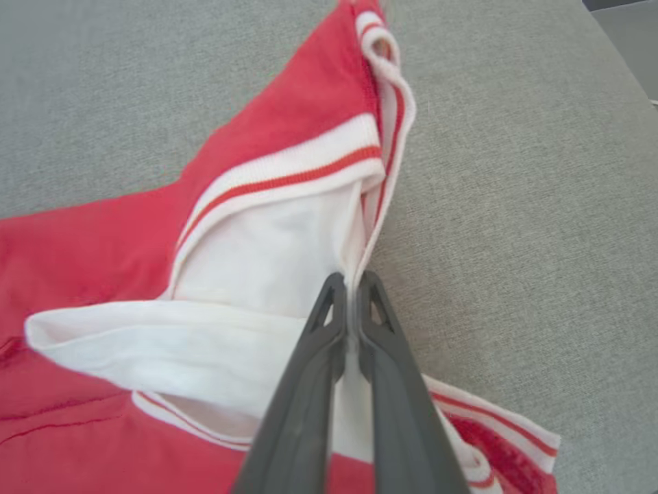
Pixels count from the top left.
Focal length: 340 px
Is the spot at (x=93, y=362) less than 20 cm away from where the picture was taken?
yes

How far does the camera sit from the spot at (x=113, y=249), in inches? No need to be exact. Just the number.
7

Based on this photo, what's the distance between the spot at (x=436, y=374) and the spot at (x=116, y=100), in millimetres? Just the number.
238

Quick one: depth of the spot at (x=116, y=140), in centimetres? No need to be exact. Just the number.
20

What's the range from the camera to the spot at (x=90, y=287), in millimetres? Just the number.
179

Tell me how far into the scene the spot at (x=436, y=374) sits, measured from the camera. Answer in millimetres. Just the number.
153

